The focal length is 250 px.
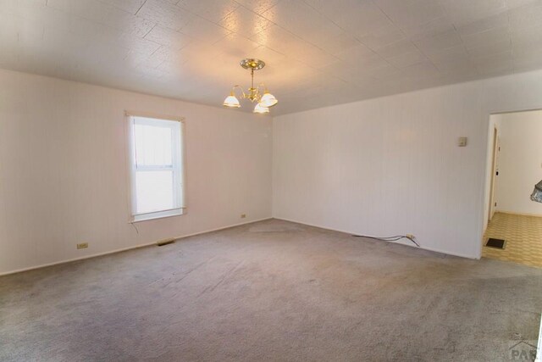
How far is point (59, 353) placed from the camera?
1.83 m

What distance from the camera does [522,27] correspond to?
2.09 m

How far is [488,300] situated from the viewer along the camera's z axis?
8.32 ft

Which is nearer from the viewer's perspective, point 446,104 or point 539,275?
point 539,275

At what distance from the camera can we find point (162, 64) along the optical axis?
2.89 m

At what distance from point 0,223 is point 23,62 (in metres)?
1.95

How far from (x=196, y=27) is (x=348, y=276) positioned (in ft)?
10.1

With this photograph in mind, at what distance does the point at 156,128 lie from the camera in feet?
14.4

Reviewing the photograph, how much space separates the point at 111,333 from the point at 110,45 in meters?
2.60

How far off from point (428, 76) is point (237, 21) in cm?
273

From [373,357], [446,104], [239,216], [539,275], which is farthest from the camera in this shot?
[239,216]

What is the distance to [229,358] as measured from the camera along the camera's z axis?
1.79 meters

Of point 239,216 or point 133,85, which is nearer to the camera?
point 133,85

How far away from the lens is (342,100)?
466cm

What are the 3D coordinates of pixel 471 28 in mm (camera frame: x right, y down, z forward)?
(1679, -1278, 2104)

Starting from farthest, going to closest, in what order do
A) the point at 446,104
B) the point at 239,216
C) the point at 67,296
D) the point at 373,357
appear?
the point at 239,216 → the point at 446,104 → the point at 67,296 → the point at 373,357

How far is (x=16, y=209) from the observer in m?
3.19

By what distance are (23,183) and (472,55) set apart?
5.53 meters

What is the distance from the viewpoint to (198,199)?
4938 mm

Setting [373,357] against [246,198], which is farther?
[246,198]

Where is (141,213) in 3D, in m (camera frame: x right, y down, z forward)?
(-2.19, 0.54, 4.22)

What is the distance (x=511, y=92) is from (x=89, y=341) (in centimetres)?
535

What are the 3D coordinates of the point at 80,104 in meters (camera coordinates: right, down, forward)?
(-2.72, -1.09, 3.59)
